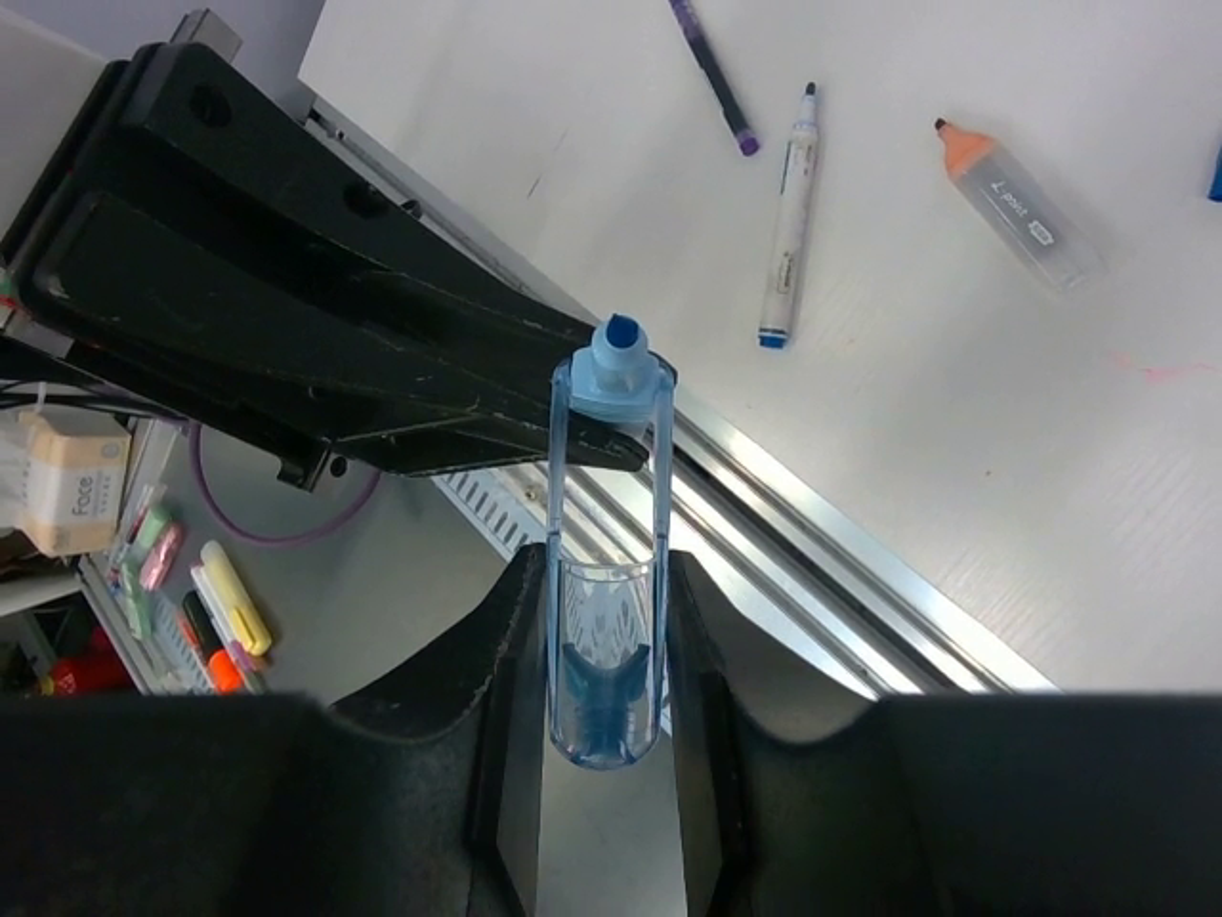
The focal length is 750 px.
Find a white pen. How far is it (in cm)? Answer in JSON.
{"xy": [804, 142], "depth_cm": 38.5}
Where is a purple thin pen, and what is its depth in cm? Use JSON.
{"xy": [736, 119], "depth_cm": 40.9}
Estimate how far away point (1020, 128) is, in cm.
34.3
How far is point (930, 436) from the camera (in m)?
0.37
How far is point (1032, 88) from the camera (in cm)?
34.0
